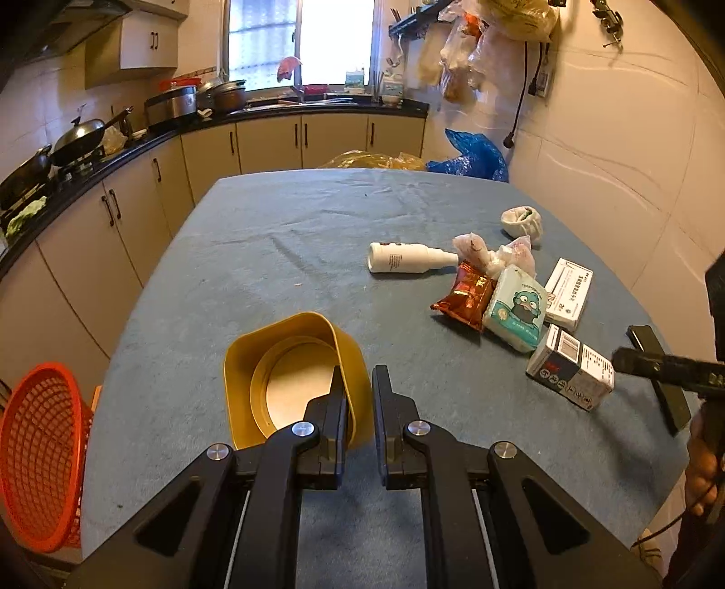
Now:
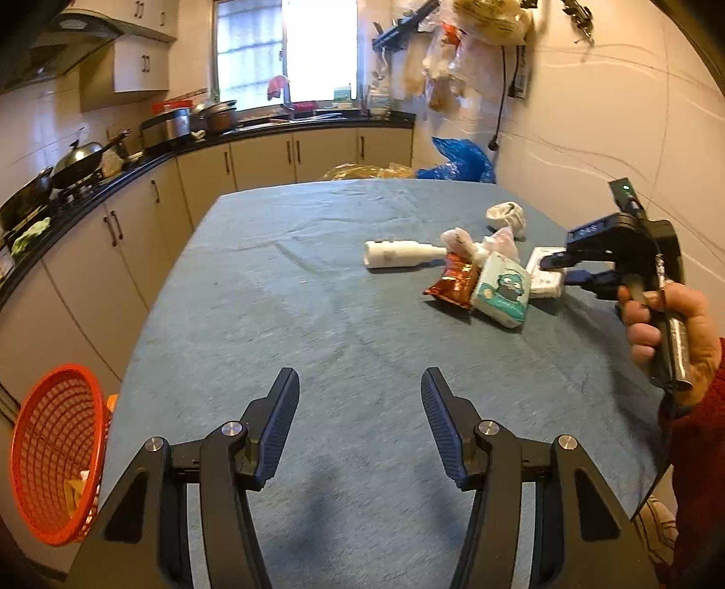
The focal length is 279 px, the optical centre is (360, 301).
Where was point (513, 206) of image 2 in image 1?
[530, 212]
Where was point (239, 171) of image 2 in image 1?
[244, 152]
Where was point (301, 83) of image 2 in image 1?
[313, 65]
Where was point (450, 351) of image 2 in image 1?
[456, 379]
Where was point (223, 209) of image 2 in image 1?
[219, 195]
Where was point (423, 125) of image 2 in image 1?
[436, 116]
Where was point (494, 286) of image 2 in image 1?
[509, 305]
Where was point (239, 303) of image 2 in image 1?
[226, 307]
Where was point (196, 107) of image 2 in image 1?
[204, 85]
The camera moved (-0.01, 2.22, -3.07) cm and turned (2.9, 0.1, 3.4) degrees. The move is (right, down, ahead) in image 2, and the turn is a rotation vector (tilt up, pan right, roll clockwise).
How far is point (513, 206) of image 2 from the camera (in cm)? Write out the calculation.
In image 1: (530, 212)
Lens distortion: too large to triangulate
Depth by eye ≈ 38.4 cm
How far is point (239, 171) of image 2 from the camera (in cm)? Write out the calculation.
In image 1: (244, 152)
Lens distortion: too large to triangulate
Depth by eye ≈ 140.3 cm
